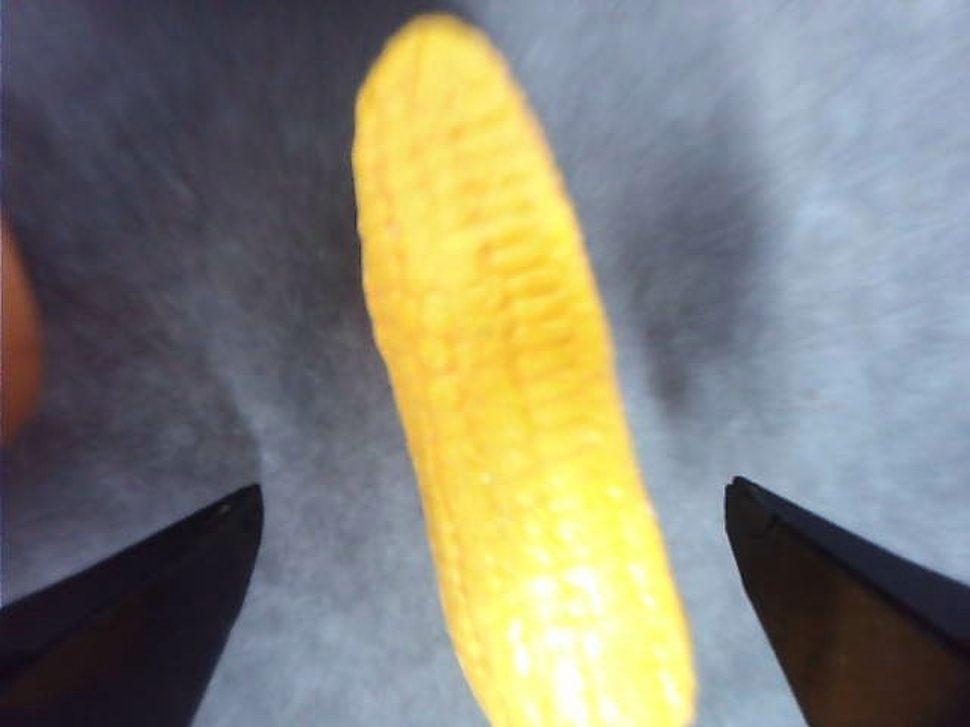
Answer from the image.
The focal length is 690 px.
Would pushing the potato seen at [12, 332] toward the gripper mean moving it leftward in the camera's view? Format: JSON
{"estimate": "no"}
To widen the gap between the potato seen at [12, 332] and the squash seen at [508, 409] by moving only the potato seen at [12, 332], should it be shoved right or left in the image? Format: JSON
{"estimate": "left"}
